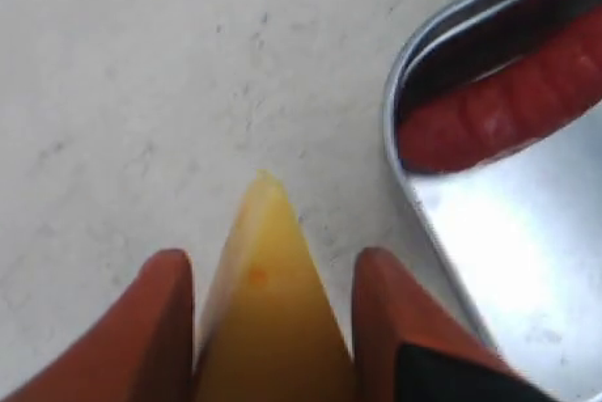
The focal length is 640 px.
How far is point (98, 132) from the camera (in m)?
0.234
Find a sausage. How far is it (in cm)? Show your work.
Position in the image: (516, 94)
Endpoints: (508, 65), (548, 136)
Size in the image = sqrt((548 - 508)^2 + (136 - 65)^2) = 81 px
Physical size ≈ 2.7 cm
Distance = focal length * physical size / size in the image = 640 * 2.7 / 81 = 21.3 cm
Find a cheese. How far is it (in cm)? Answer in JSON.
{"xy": [274, 356], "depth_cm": 10.9}
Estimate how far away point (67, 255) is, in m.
0.227
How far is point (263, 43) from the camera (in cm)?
24.1
